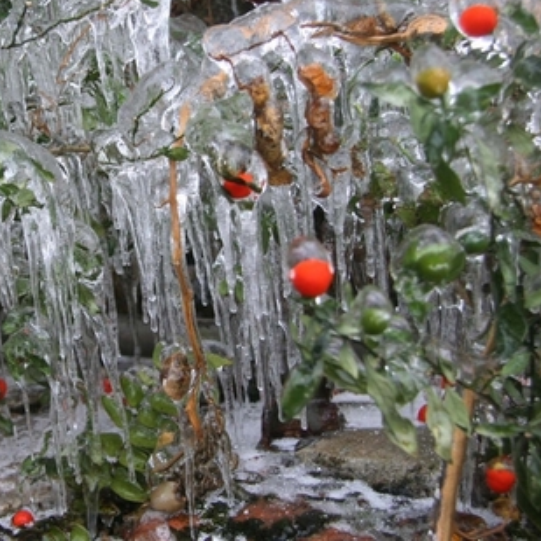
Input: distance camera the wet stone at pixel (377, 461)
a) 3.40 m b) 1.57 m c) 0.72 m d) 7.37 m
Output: c
